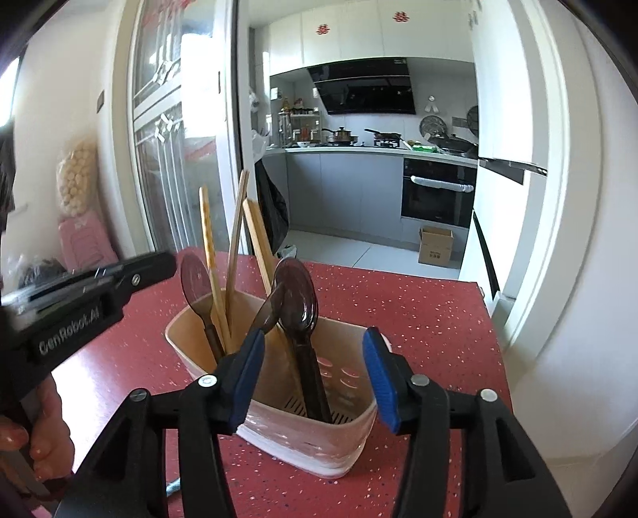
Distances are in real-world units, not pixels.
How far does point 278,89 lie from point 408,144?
1.421 meters

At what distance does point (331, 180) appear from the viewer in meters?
1.948

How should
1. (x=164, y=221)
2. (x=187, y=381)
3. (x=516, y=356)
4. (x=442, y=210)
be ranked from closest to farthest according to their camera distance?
(x=187, y=381) < (x=516, y=356) < (x=164, y=221) < (x=442, y=210)

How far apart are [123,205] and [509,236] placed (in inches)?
55.81

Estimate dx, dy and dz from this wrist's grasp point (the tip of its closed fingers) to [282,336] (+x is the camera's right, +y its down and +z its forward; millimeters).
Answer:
(-23, 9, 42)

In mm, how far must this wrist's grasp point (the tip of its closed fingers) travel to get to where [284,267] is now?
60

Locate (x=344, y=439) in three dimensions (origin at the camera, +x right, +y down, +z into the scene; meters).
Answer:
(0.018, 0.095, 0.115)

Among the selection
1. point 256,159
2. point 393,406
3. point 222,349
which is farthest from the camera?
point 256,159

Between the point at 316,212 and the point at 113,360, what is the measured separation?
6.675 feet

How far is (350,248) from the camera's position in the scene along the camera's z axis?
1.952 metres

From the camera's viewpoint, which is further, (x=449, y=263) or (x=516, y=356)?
(x=449, y=263)

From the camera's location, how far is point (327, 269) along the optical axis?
1.694ft

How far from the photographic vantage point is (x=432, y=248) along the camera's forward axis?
1593 millimetres

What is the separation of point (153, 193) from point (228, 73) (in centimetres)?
65.3

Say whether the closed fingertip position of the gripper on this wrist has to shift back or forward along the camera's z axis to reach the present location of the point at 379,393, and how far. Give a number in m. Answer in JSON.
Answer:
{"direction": "back", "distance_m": 0.046}

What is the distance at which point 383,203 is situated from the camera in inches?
71.65

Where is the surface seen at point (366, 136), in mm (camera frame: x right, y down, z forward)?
(493, -1249, 1990)

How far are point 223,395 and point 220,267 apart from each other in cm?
51.4

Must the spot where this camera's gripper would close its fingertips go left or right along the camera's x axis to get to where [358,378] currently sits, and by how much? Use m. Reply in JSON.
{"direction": "right", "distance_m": 0.035}

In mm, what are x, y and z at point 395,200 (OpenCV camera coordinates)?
(635, -551, 1757)

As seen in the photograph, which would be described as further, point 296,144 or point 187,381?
point 296,144

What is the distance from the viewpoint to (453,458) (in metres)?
0.160

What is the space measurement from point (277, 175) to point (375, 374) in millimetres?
2206

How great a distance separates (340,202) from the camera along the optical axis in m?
2.001

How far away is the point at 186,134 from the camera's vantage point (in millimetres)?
578

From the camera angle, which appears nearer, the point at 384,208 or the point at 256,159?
the point at 256,159

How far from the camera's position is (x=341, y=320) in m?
0.370
